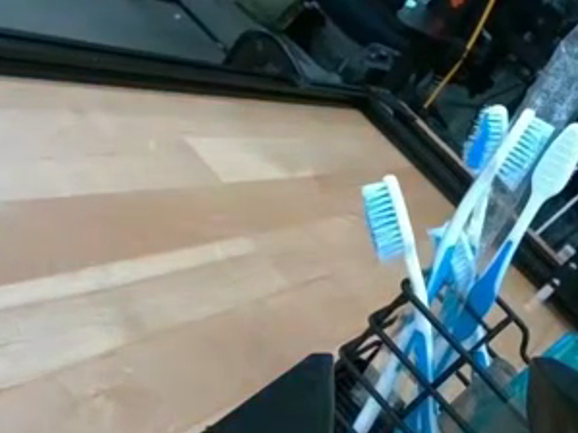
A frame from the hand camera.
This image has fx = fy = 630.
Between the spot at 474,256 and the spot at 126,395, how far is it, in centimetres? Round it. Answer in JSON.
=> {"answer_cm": 16}
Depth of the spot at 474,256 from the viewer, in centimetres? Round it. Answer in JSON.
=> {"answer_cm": 27}
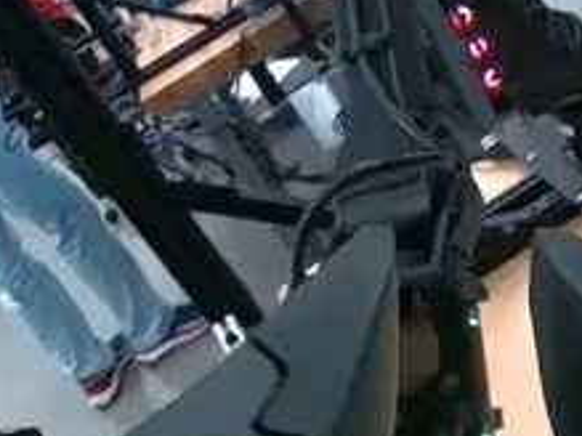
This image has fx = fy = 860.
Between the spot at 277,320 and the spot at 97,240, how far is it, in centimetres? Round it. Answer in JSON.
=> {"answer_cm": 241}
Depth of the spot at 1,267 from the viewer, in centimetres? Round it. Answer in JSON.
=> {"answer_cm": 243}
